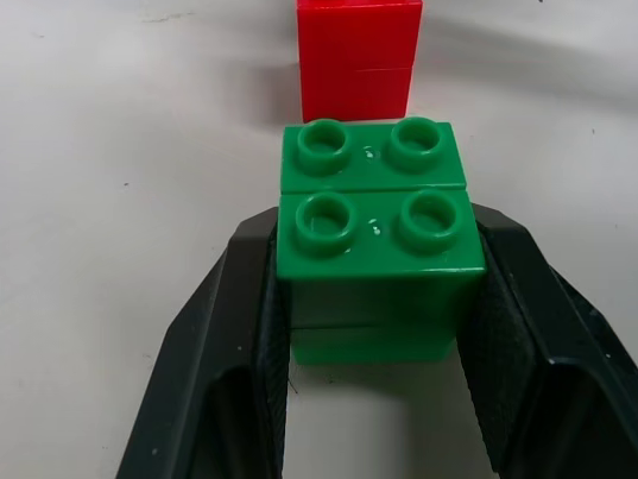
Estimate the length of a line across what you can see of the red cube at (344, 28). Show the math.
Physical span ~ 3.0 cm
Edge pixels: (297, 31), (419, 25)
Apparent span = sqrt((419 - 297)**2 + (31 - 25)**2) = 122 px
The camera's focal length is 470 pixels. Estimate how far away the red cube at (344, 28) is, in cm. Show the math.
Distance = focal length * physical span / apparent span = 470 * 3.0 / 122 = 11.6 cm
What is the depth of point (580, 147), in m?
0.127
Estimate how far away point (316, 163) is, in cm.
8.2
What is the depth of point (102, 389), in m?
0.087
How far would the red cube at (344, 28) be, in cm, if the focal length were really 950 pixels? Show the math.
Distance = focal length * physical span / apparent span = 950 * 3.0 / 122 = 23.4 cm
